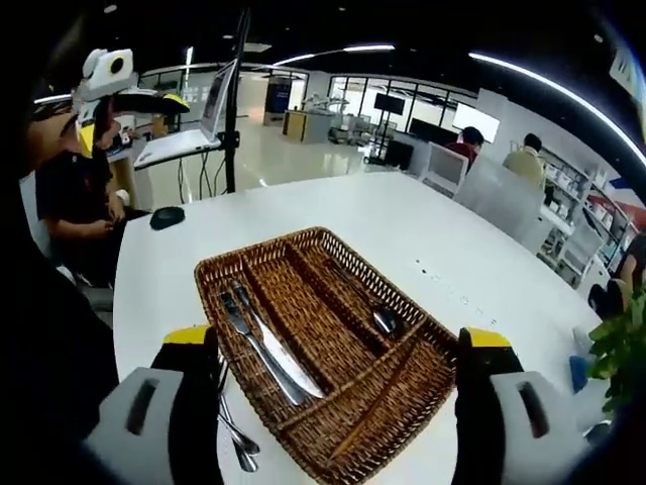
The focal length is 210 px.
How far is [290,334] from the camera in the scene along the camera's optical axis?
0.765 feet

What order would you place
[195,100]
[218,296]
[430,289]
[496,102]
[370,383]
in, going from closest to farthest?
[370,383] → [218,296] → [430,289] → [496,102] → [195,100]

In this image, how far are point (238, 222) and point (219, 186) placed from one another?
2361mm

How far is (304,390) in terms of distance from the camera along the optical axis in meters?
0.201

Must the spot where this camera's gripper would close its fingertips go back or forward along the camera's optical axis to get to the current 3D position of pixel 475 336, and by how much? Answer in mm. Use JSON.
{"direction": "back", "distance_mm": 50}

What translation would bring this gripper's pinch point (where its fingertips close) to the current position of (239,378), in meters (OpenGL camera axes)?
(-0.109, -0.090, -0.036)

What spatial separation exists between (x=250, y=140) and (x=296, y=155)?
57.98 inches

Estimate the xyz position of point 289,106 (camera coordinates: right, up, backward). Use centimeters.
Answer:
(-140.2, 388.7, -548.5)

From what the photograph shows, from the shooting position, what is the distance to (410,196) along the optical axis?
0.786 metres

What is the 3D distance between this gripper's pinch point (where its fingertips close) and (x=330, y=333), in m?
0.172

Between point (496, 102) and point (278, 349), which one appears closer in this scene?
point (278, 349)

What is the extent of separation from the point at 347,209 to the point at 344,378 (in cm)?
45.2

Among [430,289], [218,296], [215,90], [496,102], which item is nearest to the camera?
[218,296]

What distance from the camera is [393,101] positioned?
11.286 feet

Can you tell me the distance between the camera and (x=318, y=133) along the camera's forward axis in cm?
482.8

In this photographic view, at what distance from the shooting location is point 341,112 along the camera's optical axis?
16.361 ft

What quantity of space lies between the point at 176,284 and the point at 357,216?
0.463 meters

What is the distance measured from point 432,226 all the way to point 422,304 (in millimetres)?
330

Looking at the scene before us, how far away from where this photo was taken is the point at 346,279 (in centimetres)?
36.4

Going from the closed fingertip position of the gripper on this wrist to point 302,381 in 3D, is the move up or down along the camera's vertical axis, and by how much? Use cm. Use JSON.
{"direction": "down", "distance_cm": 12.0}

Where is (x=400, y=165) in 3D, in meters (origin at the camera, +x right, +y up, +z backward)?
(1.390, 1.509, -4.267)

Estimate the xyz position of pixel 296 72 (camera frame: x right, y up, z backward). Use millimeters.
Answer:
(-1198, 4962, -5006)

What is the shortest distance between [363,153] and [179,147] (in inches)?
196.67

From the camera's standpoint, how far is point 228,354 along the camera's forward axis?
21.7cm

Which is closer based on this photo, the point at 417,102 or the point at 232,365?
the point at 232,365

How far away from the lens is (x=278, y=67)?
15.567ft

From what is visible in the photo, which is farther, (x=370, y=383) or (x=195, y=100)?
(x=195, y=100)
